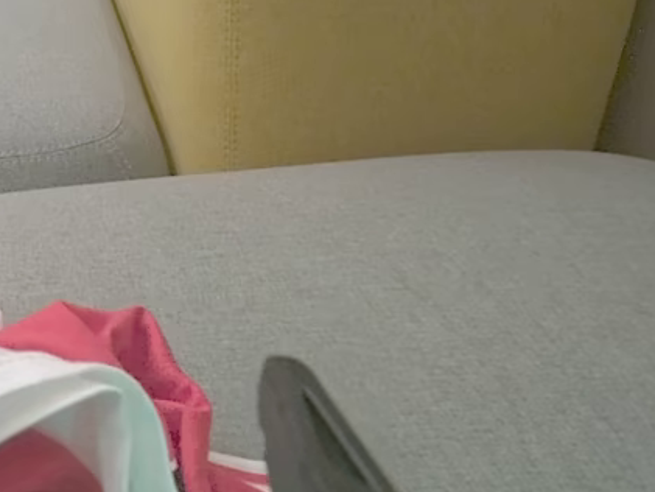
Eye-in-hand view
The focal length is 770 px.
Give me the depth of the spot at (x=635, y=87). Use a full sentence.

In camera coordinates, the spot at (x=635, y=87) has a depth of 65.3 cm.

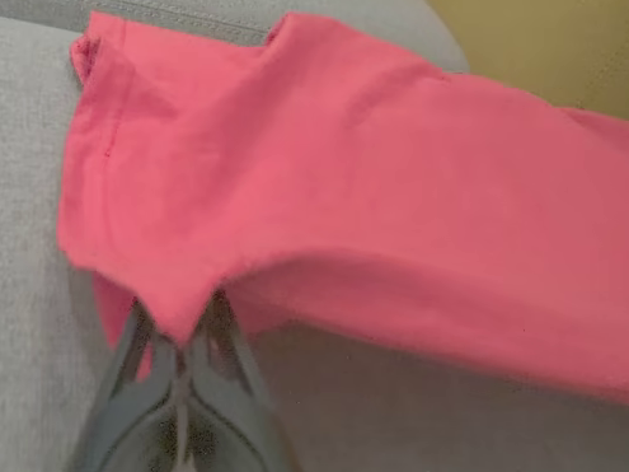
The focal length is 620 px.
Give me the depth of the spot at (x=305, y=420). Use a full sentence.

In camera coordinates, the spot at (x=305, y=420) has a depth of 17.4 cm.

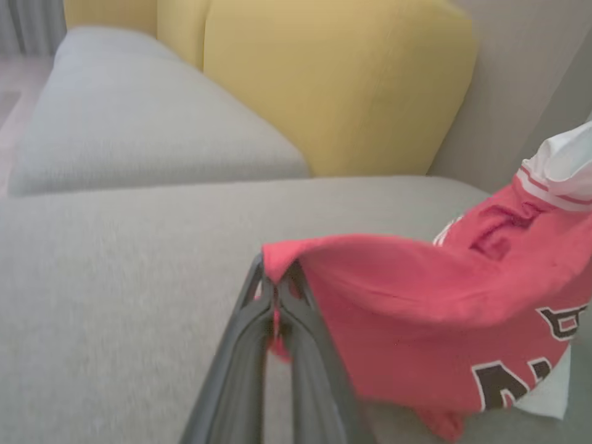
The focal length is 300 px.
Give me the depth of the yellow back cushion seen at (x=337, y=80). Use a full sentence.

In camera coordinates, the yellow back cushion seen at (x=337, y=80) has a depth of 66.0 cm.

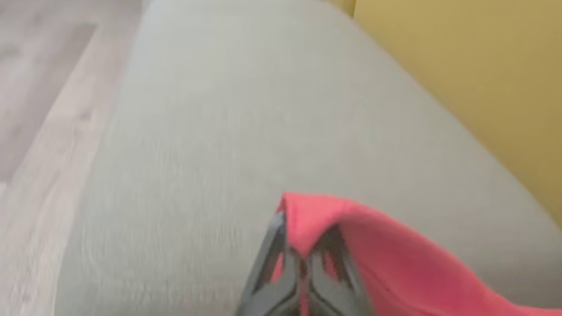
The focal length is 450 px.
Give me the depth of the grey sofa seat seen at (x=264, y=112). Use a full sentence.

In camera coordinates, the grey sofa seat seen at (x=264, y=112) has a depth of 60.7 cm.

